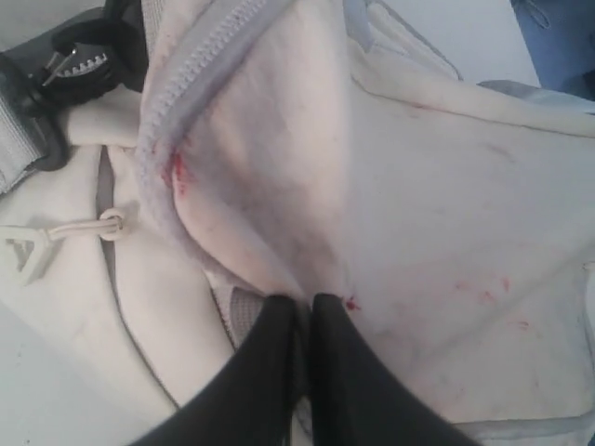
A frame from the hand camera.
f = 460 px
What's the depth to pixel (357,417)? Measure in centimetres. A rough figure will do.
7 cm
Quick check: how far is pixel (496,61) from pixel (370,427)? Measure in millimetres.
504 mm
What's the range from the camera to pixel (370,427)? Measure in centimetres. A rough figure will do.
6 cm
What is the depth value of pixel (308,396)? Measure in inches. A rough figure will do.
4 in
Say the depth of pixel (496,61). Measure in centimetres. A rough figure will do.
49 cm
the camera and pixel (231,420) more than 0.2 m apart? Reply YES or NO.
NO
